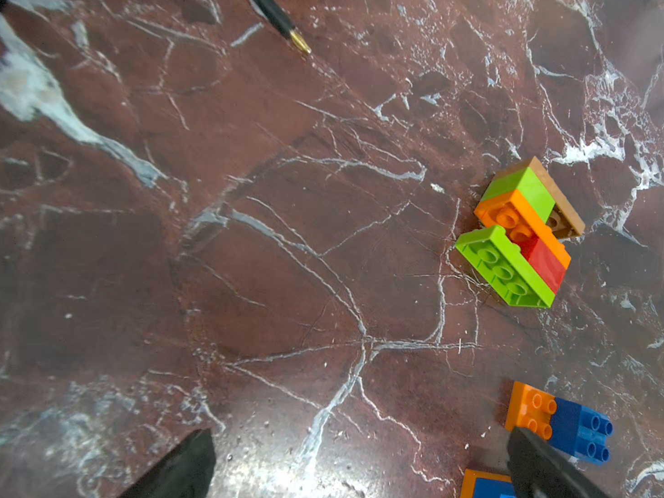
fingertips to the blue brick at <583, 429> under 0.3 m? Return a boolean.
True

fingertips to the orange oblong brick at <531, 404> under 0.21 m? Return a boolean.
True

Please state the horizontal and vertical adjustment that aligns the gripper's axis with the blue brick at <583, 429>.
0.151 m to the right and 0.095 m down

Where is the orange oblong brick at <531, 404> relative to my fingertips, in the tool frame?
0.118 m to the right, 0.083 m down and 0.084 m forward

